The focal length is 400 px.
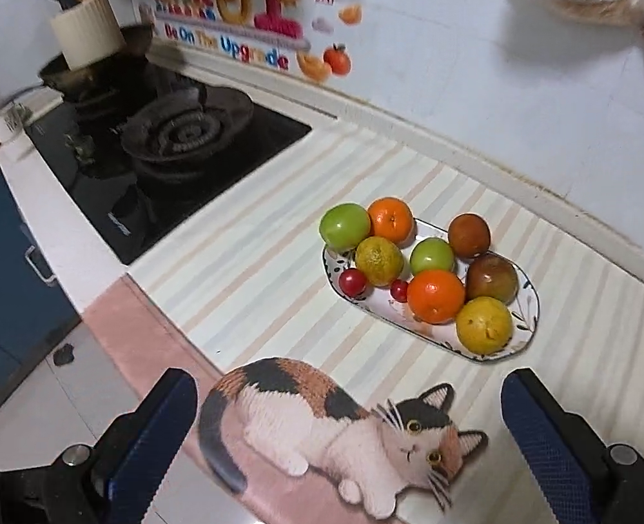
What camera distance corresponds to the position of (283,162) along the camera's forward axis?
2.081ft

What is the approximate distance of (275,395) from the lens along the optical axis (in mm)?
406

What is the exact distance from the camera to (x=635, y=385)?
0.374 meters

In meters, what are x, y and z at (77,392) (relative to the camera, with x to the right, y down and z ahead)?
(-0.881, 0.460, 1.165)

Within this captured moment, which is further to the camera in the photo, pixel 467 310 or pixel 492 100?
pixel 492 100

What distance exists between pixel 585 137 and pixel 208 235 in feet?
1.773

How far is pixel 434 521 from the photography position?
31.5 cm

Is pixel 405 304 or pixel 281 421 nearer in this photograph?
pixel 281 421

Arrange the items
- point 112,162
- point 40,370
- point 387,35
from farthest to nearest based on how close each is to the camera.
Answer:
point 40,370 > point 112,162 > point 387,35

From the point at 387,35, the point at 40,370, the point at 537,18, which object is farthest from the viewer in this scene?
the point at 40,370

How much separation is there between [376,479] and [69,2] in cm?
105.8

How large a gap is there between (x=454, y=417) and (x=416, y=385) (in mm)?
55

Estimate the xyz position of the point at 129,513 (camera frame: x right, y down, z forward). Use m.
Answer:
(-0.044, 0.056, 0.068)

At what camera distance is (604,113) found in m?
0.384

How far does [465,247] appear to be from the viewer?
44.7 cm

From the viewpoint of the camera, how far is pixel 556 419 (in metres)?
0.078

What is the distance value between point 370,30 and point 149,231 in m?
0.461

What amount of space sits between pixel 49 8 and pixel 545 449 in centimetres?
126.4

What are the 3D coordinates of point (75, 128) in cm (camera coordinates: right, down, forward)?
(-53.2, -28.1, 69.2)

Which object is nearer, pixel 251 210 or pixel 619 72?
pixel 619 72

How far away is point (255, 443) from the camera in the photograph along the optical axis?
1.227 feet

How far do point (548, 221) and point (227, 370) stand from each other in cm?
50.8

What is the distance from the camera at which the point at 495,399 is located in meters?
0.390
